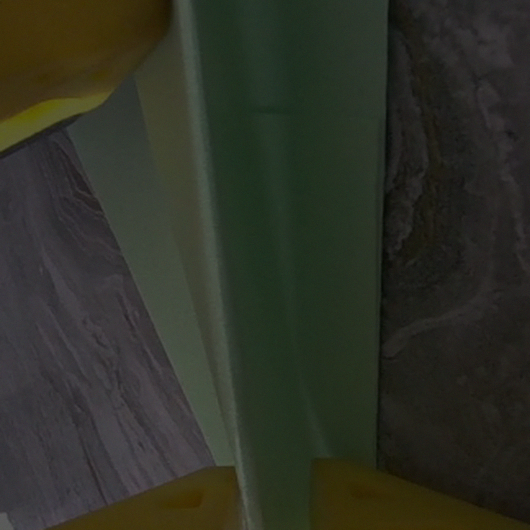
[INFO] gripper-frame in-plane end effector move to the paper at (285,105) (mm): right by 1, up by 53
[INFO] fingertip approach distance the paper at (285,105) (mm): 16
